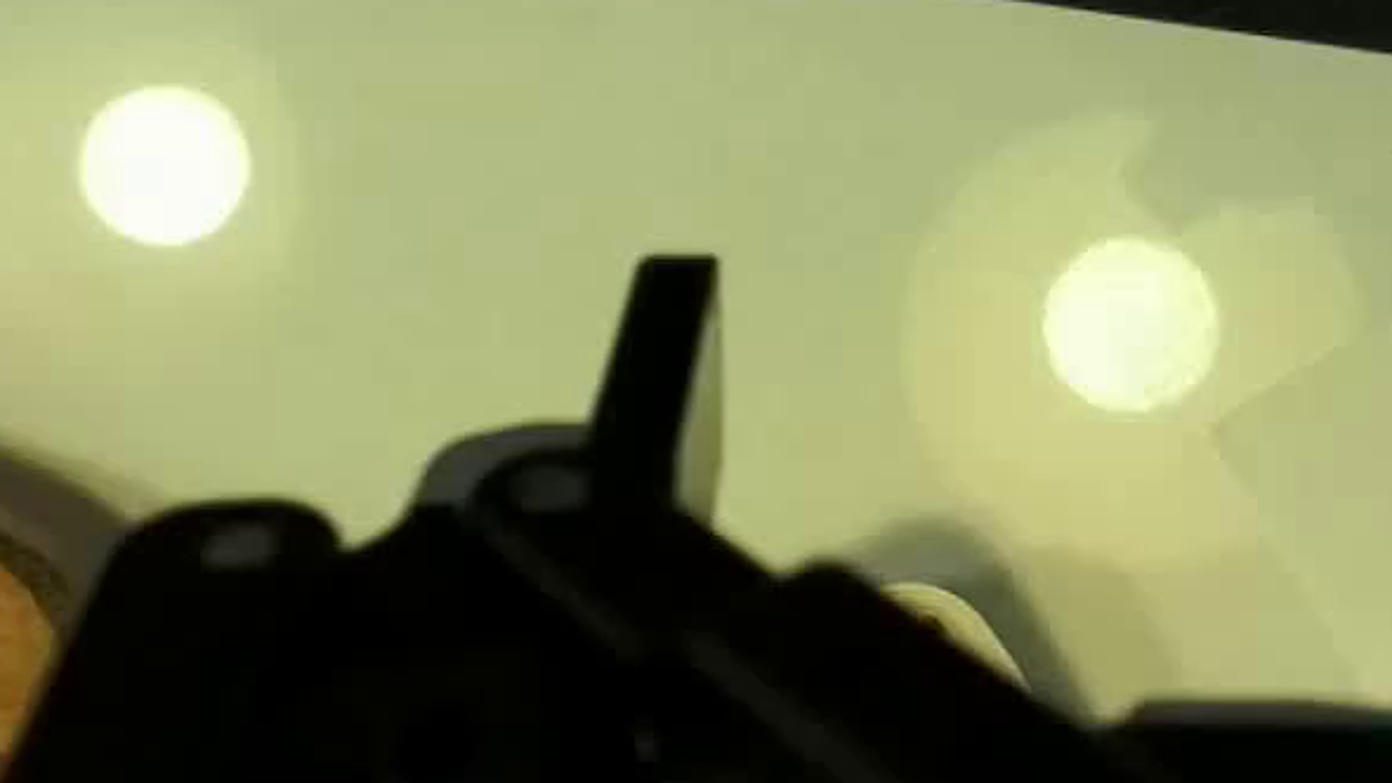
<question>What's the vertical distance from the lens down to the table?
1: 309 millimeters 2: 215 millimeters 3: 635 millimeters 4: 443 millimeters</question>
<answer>3</answer>
